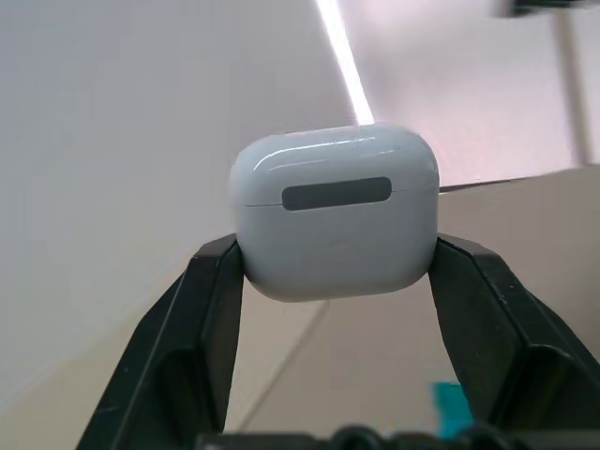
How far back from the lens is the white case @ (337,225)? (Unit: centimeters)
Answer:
8cm.
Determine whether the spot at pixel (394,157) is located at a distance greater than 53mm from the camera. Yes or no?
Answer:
yes
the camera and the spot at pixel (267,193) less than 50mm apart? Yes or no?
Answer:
no
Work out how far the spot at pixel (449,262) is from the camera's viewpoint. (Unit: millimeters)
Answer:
Looks like 83mm.
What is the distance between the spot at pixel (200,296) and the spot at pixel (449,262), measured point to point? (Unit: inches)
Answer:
Roughly 2in in a straight line.
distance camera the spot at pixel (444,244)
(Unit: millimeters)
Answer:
It's 87mm away.
